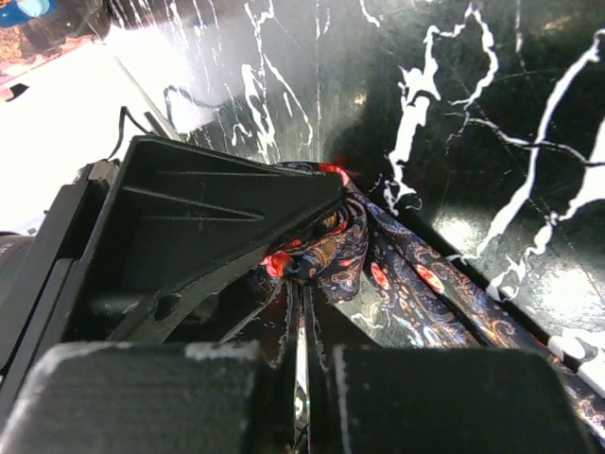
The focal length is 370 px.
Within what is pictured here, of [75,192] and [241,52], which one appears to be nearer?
[75,192]

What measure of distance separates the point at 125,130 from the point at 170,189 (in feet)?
1.596

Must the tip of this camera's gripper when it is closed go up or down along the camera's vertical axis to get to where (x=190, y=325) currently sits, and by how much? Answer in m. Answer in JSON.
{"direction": "down", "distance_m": 0.021}

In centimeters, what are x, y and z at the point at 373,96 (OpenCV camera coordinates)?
(2.0, -4.0, 11.0)

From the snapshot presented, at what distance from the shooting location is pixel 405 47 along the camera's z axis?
0.297 ft

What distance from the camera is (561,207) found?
0.255 feet

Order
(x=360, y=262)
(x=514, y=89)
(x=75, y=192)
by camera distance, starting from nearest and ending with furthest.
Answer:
1. (x=514, y=89)
2. (x=75, y=192)
3. (x=360, y=262)

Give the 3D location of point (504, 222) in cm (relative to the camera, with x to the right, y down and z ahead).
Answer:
(5.0, -0.2, 9.3)

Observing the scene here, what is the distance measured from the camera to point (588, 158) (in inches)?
2.68

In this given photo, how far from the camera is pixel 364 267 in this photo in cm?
16.6

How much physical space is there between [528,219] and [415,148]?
0.119 feet

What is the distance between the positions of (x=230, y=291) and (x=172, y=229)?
0.154ft

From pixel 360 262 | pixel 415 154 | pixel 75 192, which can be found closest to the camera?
pixel 415 154

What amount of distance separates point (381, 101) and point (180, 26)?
0.180 metres

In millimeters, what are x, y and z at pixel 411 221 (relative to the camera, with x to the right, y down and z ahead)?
(36, -3, 128)

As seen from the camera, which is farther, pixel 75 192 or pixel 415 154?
pixel 75 192

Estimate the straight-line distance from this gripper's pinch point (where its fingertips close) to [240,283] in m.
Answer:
0.034

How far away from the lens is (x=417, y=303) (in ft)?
0.456

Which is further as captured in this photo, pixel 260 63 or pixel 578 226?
pixel 260 63

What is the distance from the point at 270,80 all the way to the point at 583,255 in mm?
133

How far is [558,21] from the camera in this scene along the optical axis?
0.200 ft

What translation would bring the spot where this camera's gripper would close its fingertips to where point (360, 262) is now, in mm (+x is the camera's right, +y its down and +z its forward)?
(24, -6, 3)

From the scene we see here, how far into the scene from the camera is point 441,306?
129 millimetres

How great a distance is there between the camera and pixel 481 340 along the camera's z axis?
0.385 feet

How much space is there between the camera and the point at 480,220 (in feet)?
0.328

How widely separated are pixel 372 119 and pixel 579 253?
0.218 ft

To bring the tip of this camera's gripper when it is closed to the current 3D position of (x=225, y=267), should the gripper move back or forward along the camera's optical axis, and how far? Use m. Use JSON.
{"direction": "back", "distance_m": 0.026}
